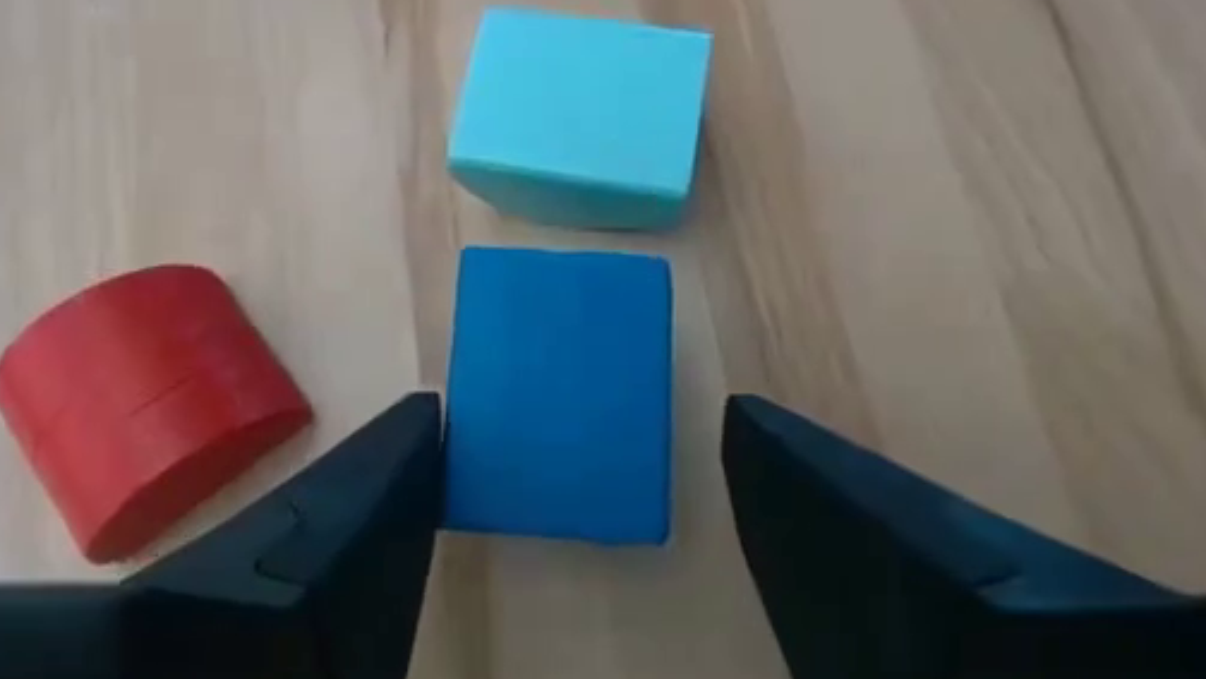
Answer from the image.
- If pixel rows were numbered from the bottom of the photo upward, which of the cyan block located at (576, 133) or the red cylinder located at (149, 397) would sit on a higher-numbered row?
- the cyan block
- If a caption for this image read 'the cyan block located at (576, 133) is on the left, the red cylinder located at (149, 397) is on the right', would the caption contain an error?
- yes
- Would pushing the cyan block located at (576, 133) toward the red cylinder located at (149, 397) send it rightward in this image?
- no
